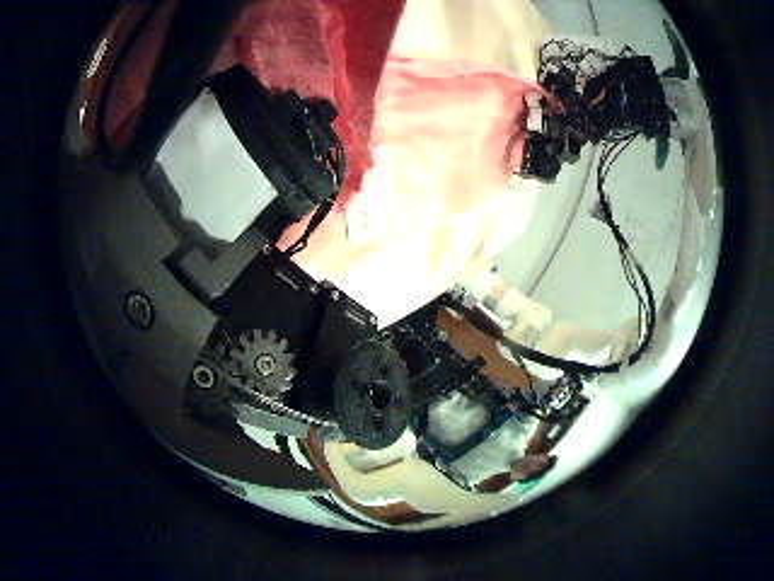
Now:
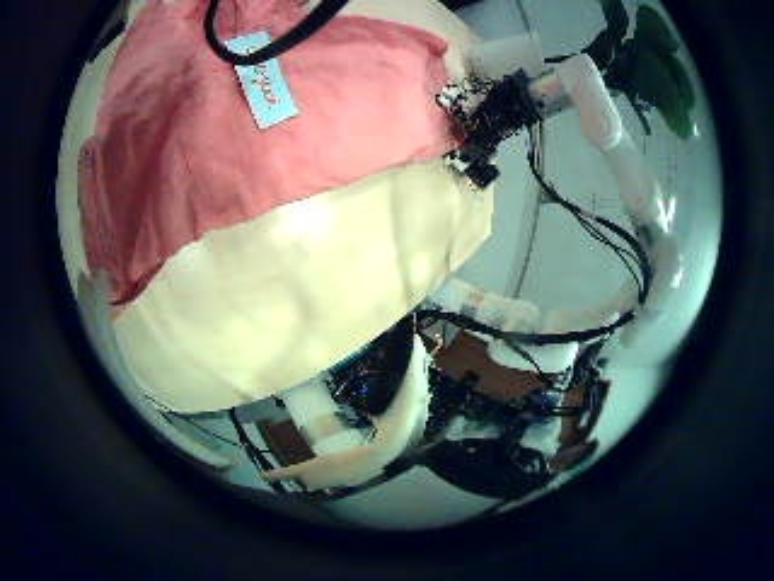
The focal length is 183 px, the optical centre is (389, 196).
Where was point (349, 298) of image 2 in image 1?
[396, 282]
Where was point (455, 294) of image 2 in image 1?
[484, 283]
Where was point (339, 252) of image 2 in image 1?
[396, 247]
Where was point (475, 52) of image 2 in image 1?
[547, 43]
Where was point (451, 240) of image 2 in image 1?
[491, 234]
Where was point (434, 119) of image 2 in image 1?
[502, 121]
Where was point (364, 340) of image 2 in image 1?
[398, 313]
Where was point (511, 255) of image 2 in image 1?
[541, 248]
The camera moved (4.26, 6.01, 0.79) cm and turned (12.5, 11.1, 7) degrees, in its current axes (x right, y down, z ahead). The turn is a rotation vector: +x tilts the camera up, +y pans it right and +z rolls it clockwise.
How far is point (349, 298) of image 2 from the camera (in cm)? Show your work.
Match in image 1: (396, 282)
Lens distortion: too large to triangulate
Depth: about 26.7 cm
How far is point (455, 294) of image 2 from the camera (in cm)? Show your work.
Match in image 1: (484, 283)
Lens distortion: too large to triangulate
Depth: about 44.9 cm
